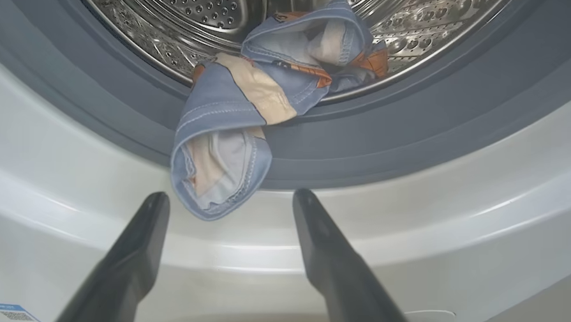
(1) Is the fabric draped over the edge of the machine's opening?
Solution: Yes, it hangs out over the rim of the opening.
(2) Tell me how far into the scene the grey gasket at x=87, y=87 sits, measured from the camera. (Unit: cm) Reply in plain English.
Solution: Relative to the camera, the grey gasket at x=87, y=87 sits at a depth of 14.8 centimeters.
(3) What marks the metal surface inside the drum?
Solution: Small holes and raised ridges
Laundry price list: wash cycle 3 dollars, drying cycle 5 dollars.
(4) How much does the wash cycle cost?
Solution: 3 dollars
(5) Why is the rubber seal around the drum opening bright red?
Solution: It isn't red; it's grey.
